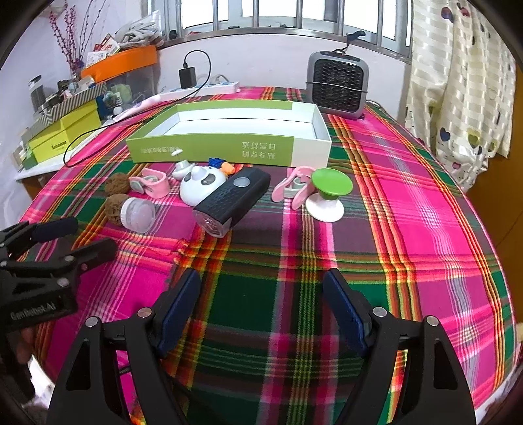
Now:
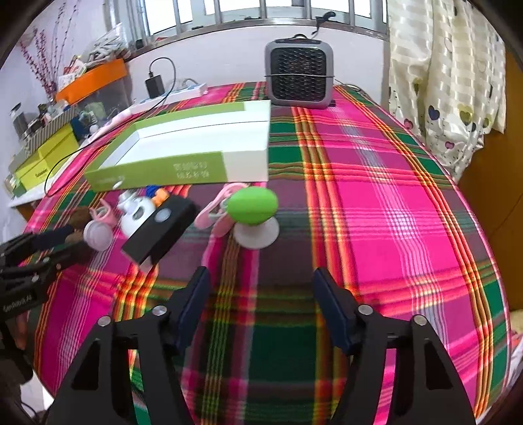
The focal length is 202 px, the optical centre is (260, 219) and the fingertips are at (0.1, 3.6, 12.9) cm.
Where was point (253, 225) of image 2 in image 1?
[328, 200]
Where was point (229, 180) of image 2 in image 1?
[292, 165]
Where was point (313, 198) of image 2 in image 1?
[363, 188]
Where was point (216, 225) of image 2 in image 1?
[291, 199]
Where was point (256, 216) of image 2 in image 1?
[338, 190]
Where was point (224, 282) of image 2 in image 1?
[307, 247]
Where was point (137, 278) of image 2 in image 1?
[205, 243]
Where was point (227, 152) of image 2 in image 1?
[298, 138]
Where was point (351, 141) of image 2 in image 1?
[383, 149]
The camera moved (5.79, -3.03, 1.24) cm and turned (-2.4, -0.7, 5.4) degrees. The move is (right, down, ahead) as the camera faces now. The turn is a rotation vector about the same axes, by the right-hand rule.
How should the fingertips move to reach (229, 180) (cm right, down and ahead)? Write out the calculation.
Match in image 1: (292, 165)
Lens distortion: small
Corrected for the turn = (292, 165) rotated by (2.4, 0.7, -5.4) degrees = (289, 153)
Shift in x = 289 - 229 = 60 px
Pixels from centre = 289 - 260 = 29 px
Depth = (focal length * move right - pixels from centre * move ahead) / shift = (202 * 5.79 - 29 * 1.24) / 60 = (1169.58 - 35.96) / 60 = 1133.62 / 60 = 18.9 cm
Right of the camera = (x - centre x) * depth / focal length = (229 - 260) * 18.9 / 202 = -2.9 cm
Down from the camera = (y - centre y) * depth / focal length = (180 - 219) * 18.9 / 202 = -3.6 cm
From the fingertips = (right, down, depth) - fingertips = (-2.9, -3.6, 18.9) - (0.1, 3.6, 12.9) = (-3.0, -7.2, 6.0) cm
Would the fingertips close on that exact spot? no
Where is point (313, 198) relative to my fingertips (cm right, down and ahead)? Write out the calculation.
Match in image 1: (363, 188)
Lens distortion: too large to triangulate
Estimated depth ≈ 16.8 cm
Right of the camera ≈ 4.6 cm
Down from the camera ≈ -1.8 cm
From the fingertips = (right, down, depth) - fingertips = (4.6, -1.8, 16.8) - (0.1, 3.6, 12.9) = (4.5, -5.4, 3.9) cm
Would the fingertips close on that exact spot? no
